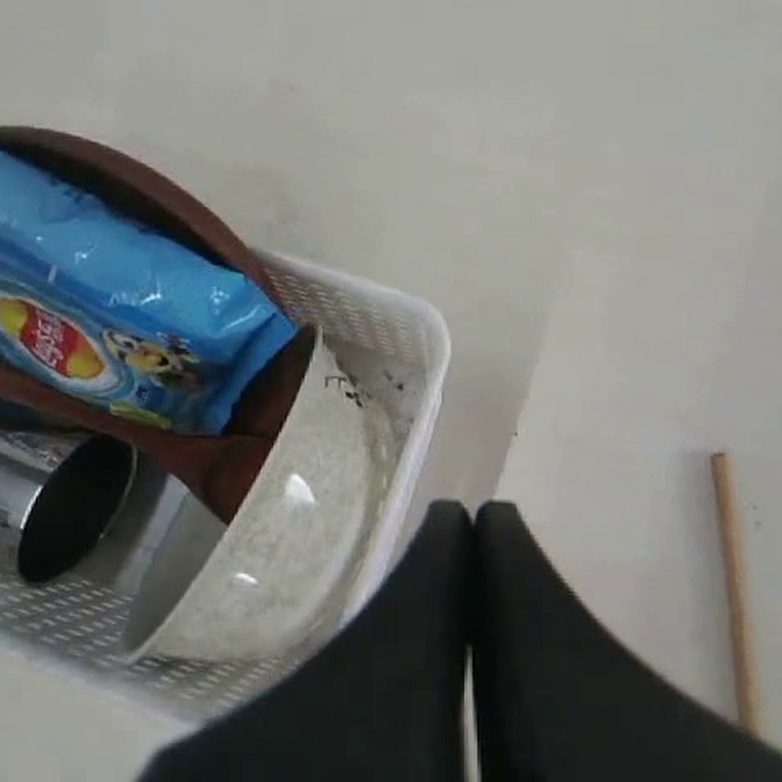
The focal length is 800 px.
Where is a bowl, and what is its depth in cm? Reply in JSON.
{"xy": [246, 590], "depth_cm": 23.2}
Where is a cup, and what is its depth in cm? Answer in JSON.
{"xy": [51, 489], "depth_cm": 29.4}
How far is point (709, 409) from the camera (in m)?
0.336
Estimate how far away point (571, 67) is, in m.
0.374
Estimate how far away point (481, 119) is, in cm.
37.3
